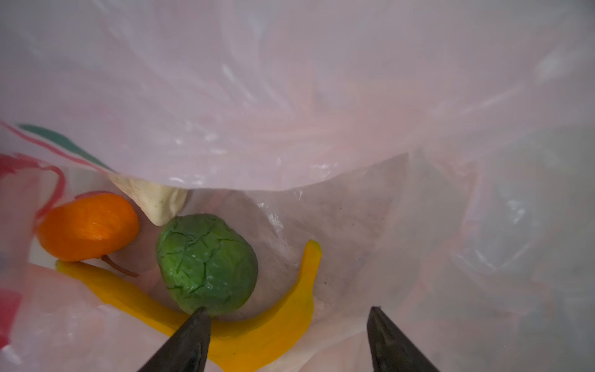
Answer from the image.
Which way would you flick the orange fruit at <88, 227>, right or left from the camera's view, to widen its gap to the long yellow banana at <279, 325>? -> left
Compared with the long yellow banana at <279, 325>, does the orange fruit at <88, 227> have more room between it and the photo's bottom edge? -> yes
With a gradient filter shading the upper part of the frame, which of the orange fruit at <88, 227> or the long yellow banana at <279, 325> receives heavier shading? -> the orange fruit
If the orange fruit at <88, 227> were spun around to face directly away from the long yellow banana at <279, 325>, which side of the picture would it be facing, left or right? -> left
To grab the green ball at <208, 263>, should the operator jog the gripper to the right or left, as seen in the camera image? -> left
